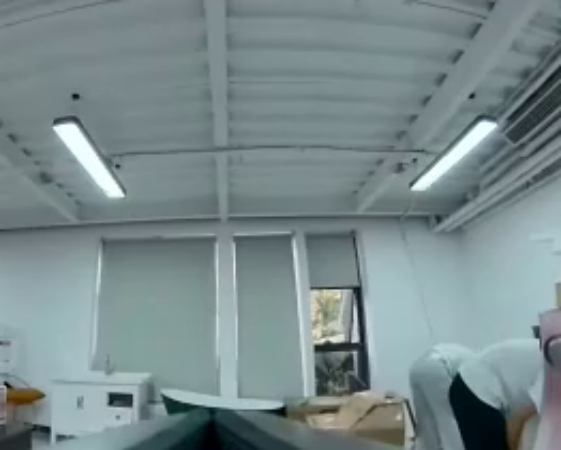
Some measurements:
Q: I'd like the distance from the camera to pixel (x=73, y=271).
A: 355.7 centimetres.
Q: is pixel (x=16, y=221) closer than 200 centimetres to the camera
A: No.
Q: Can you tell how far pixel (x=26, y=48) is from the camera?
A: 148.3 centimetres.
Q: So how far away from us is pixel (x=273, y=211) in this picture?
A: 401.0 centimetres.
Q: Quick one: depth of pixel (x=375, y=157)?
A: 333.4 centimetres.
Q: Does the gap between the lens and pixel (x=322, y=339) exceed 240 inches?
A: No.
